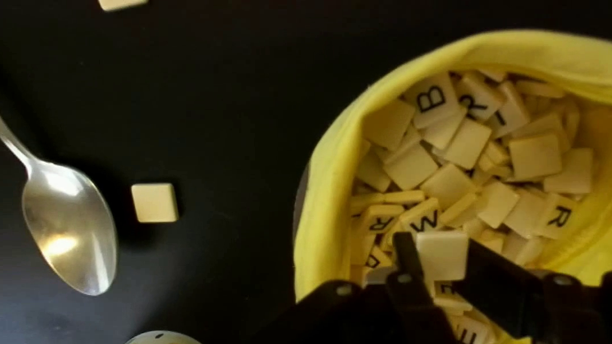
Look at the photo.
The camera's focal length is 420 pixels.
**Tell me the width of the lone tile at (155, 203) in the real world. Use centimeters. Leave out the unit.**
2.0

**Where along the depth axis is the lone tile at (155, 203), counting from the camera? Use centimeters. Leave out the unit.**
20.0

